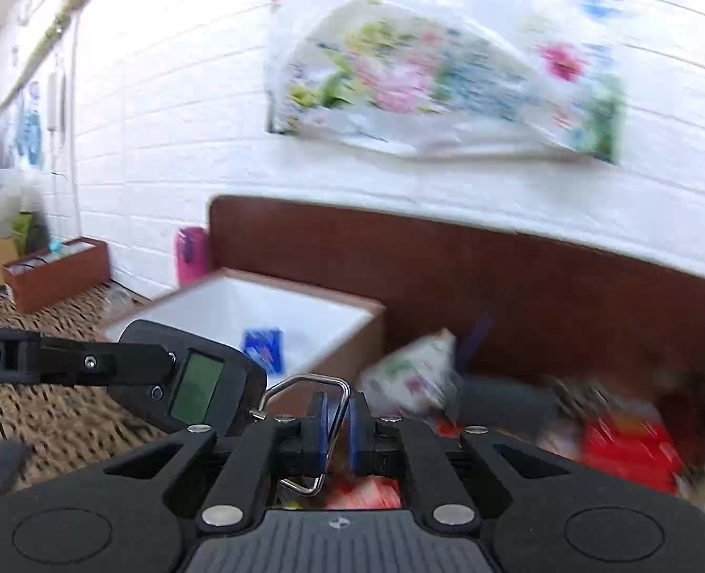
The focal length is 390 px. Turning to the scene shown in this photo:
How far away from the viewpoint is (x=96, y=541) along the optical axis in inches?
1.58

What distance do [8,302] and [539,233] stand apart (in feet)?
3.965

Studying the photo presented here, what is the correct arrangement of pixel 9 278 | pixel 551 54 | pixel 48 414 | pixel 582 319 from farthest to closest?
1. pixel 9 278
2. pixel 48 414
3. pixel 582 319
4. pixel 551 54

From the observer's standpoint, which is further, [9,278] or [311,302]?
[9,278]

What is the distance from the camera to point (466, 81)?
369 millimetres

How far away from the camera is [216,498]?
0.058 metres

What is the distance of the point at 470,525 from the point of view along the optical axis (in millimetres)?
52

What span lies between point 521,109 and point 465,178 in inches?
4.69

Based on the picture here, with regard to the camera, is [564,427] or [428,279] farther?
[428,279]

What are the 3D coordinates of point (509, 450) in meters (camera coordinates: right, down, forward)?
(0.035, 0.036, 0.077)

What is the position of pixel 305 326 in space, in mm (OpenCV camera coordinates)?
(-70, 59, 585)

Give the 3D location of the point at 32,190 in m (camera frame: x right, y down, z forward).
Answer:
(-1.251, -0.402, 1.146)

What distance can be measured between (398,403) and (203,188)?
510 mm

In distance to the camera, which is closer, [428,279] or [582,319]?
[582,319]

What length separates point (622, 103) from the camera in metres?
0.294

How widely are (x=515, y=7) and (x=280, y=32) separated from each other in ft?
0.954

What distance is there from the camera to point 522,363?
0.434 metres

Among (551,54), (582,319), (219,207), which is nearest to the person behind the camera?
(551,54)

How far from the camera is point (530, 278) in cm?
41.1

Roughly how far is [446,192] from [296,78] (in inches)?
9.14

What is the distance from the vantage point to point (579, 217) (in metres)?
0.392

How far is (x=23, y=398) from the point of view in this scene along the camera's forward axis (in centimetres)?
44.9

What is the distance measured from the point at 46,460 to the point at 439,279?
0.548 metres
